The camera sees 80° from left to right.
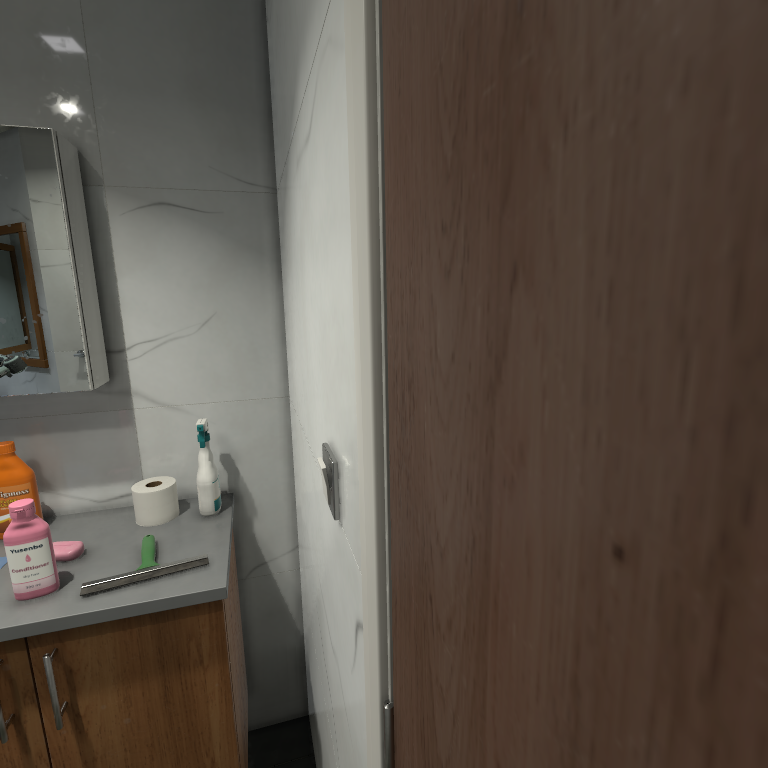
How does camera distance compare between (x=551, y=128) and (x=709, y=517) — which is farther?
(x=551, y=128)

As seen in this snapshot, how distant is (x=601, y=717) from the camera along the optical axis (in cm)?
16.3

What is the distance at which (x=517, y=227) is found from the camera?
0.19 metres

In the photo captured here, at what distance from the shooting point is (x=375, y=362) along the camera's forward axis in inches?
15.62

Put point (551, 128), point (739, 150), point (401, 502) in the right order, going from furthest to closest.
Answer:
point (401, 502), point (551, 128), point (739, 150)

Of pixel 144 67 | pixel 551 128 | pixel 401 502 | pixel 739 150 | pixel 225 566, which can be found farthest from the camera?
pixel 144 67

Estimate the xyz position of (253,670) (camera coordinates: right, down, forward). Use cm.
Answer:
(-44.9, 98.6, 155.5)

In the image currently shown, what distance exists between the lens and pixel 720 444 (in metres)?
0.11

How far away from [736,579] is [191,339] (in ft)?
4.49

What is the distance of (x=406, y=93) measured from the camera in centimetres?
30.1

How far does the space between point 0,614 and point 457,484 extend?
1084mm

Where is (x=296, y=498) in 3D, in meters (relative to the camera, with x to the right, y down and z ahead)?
(-0.280, 0.367, 1.447)

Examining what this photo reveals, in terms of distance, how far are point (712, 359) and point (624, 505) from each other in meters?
0.06

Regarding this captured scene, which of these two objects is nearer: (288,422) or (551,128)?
(551,128)

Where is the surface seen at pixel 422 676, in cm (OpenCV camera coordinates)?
(3.1, 23.3, 36.0)

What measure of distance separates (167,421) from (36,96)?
0.87 m

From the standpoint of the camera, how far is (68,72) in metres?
1.11

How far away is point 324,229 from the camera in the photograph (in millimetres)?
581

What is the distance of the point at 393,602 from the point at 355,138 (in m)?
0.42

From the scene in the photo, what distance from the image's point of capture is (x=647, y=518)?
5.38 inches

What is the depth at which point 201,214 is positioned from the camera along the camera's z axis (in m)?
1.25

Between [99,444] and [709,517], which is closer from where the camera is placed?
[709,517]

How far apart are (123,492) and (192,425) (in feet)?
0.91
